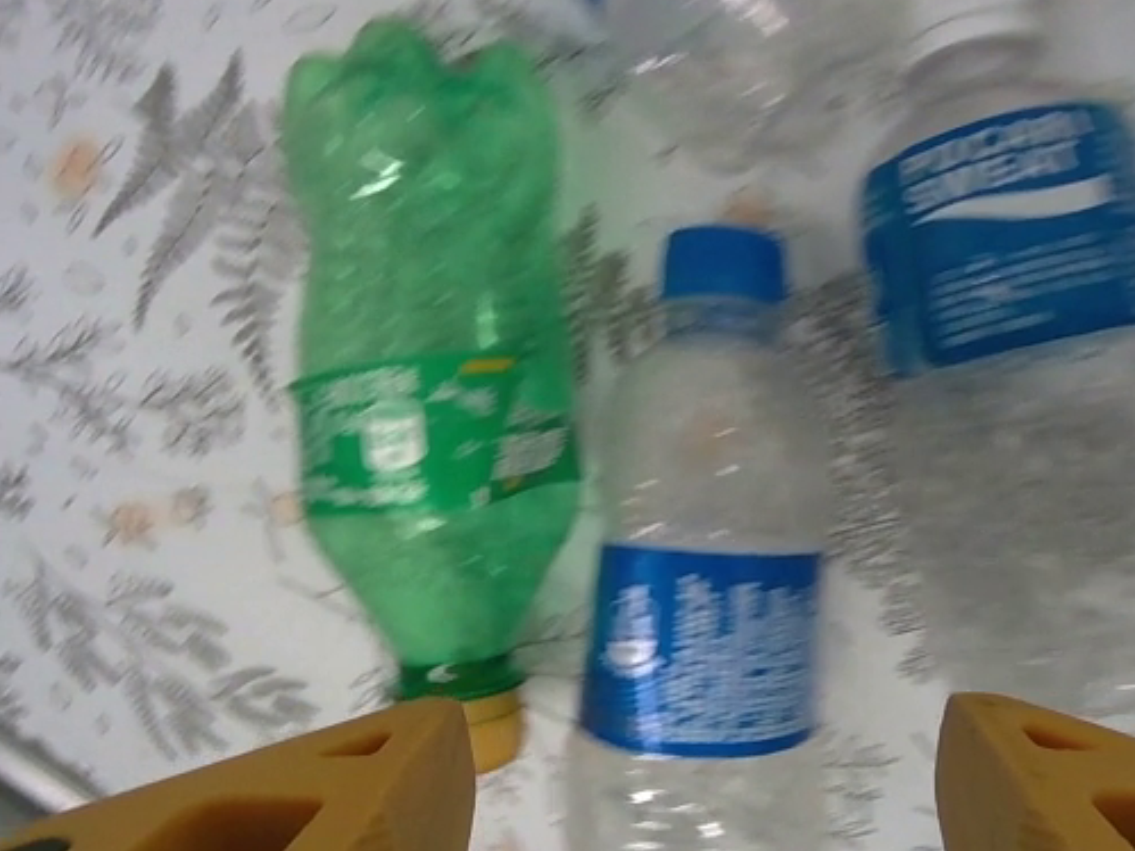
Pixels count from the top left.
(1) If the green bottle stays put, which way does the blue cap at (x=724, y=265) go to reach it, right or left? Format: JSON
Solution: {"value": "left"}
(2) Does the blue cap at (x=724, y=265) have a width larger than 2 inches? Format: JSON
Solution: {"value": false}
